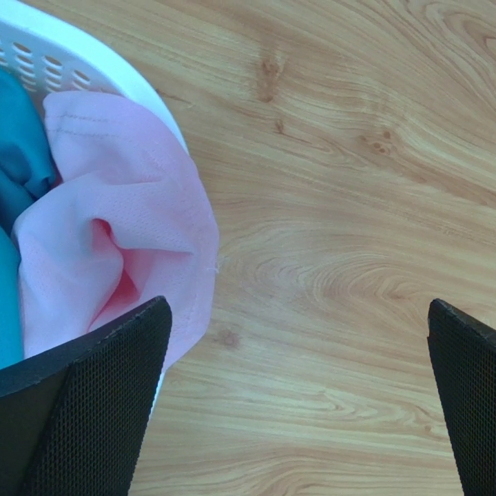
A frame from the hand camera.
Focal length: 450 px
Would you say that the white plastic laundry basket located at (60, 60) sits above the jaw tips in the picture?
Yes.
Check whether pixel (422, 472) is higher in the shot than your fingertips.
No.
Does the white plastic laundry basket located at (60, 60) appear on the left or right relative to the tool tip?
The white plastic laundry basket located at (60, 60)? left.
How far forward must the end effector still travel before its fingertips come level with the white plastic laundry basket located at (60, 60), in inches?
3.6 in more.
